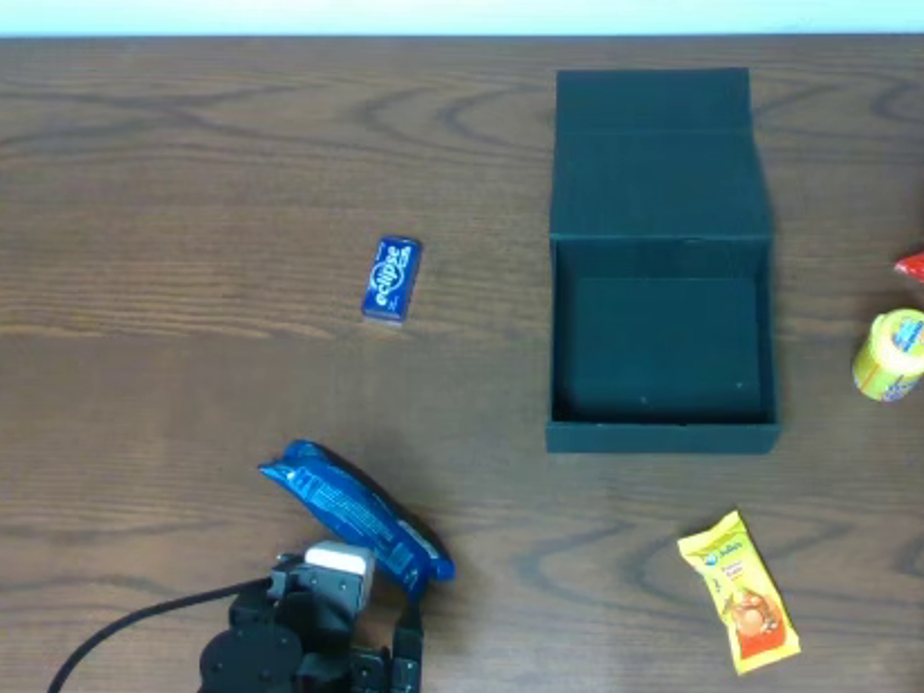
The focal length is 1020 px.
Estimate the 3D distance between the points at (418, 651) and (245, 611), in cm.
12.5
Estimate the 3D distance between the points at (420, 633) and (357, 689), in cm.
5.7
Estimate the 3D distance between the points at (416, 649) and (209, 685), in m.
0.17
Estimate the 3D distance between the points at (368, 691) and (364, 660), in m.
0.03
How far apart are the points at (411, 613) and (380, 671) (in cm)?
6.0
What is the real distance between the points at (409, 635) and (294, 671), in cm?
13.5
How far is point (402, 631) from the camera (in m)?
0.71
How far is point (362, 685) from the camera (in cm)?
70.6
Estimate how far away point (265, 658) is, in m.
0.59
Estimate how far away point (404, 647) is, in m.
0.72
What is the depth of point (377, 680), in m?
0.70
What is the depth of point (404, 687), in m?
0.73
